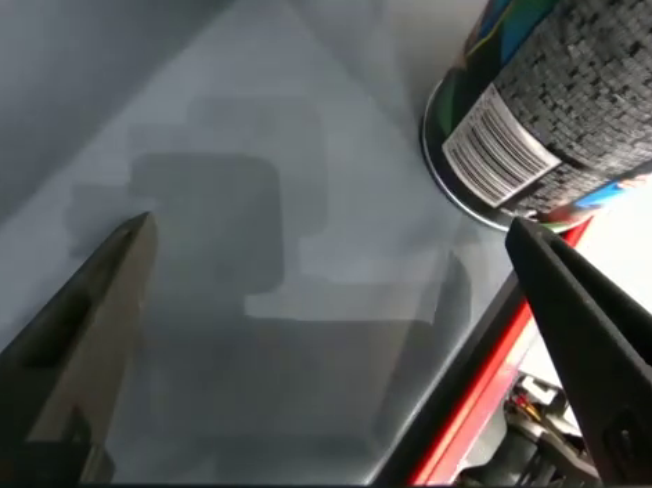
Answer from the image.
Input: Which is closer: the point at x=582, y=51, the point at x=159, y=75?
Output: The point at x=582, y=51.
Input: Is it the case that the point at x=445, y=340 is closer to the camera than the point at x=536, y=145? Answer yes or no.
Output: No.
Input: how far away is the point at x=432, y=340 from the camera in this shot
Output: About 14.1 cm.
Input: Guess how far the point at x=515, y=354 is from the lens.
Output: About 14.3 cm.
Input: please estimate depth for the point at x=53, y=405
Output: About 6.9 cm.
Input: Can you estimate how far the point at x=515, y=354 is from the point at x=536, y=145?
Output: About 6.9 cm.
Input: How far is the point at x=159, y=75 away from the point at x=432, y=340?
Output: About 13.2 cm.
